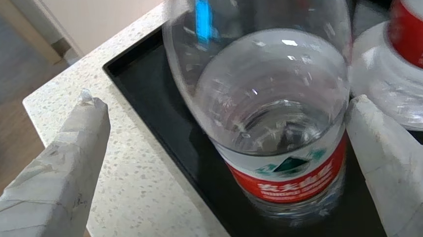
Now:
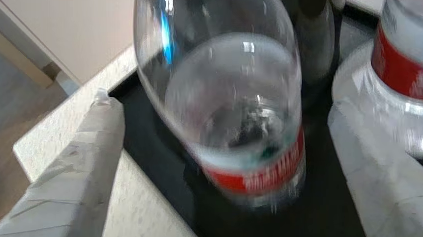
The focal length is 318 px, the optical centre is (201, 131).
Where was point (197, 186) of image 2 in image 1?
[202, 148]
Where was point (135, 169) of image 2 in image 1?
[143, 127]
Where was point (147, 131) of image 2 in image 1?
[157, 93]
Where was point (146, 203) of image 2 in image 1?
[151, 161]
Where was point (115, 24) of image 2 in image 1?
[128, 6]
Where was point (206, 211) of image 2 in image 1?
[209, 172]
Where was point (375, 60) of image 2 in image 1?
[390, 32]
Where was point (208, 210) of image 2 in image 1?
[211, 171]
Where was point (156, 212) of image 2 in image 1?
[159, 170]
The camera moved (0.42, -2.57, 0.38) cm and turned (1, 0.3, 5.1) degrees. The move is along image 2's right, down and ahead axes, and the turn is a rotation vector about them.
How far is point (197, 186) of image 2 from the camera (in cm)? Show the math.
Same point in image 1: (202, 148)
Lens distortion: small
Corrected for the turn = (202, 148) rotated by (-1, -0.3, -5.1) degrees = (202, 153)
Shift in y = 153 - 186 = -33 px
Pixels from centre = 153 - 131 = 22 px
Depth = (focal length * move down - pixels from centre * move ahead) / shift = (318 * (-2.57) - 22 * 0.38) / (-33) = (-817.26 - 8.36) / (-33) = -825.62 / (-33) = 25.0 cm
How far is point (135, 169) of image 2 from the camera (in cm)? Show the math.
Same point in image 1: (143, 127)
Lens distortion: small
Corrected for the turn = (143, 127) rotated by (-1, -0.3, -5.1) degrees = (141, 138)
Shift in y = 138 - 169 = -31 px
Pixels from centre = 138 - 131 = 7 px
Depth = (focal length * move down - pixels from centre * move ahead) / shift = (318 * (-2.57) - 7 * 0.38) / (-31) = (-817.26 - 2.66) / (-31) = -819.92 / (-31) = 26.4 cm
